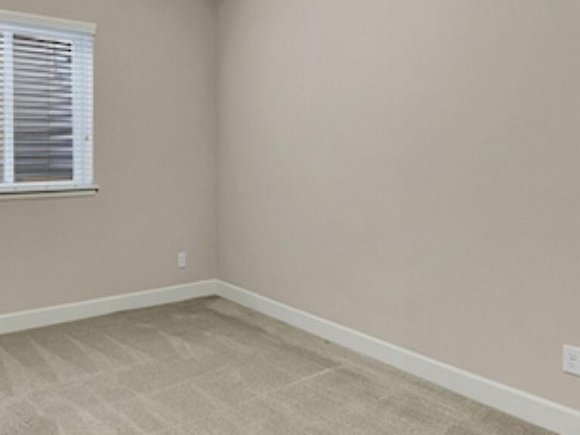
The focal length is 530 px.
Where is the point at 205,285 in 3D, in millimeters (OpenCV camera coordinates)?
(-737, 547, 4463)

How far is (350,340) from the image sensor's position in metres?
3.42

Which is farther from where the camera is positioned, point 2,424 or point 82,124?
point 82,124

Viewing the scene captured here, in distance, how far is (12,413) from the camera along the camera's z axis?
2.43m

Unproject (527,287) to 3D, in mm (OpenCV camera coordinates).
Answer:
(1034, 290, 2589)

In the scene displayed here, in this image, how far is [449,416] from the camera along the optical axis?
2648 mm

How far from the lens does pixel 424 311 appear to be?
3.02 metres

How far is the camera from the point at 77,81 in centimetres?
360

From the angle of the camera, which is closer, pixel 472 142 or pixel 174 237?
pixel 472 142

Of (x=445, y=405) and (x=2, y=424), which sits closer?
(x=2, y=424)

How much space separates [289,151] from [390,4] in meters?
1.21

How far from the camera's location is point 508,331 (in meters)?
2.68

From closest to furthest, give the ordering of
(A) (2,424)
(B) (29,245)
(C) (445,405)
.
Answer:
(A) (2,424), (C) (445,405), (B) (29,245)

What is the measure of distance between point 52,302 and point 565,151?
320cm

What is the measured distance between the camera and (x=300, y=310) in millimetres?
3767

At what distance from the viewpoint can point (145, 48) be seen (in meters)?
3.89

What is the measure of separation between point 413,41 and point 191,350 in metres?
2.21

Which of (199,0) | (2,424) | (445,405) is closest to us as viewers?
(2,424)

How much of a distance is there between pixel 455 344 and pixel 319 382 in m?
0.71

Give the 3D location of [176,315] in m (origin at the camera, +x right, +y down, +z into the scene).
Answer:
(-0.86, 0.71, 3.93)

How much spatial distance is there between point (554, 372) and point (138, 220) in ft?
9.19

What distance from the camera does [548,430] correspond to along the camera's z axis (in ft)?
8.38

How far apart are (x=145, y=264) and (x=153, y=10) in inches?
78.7
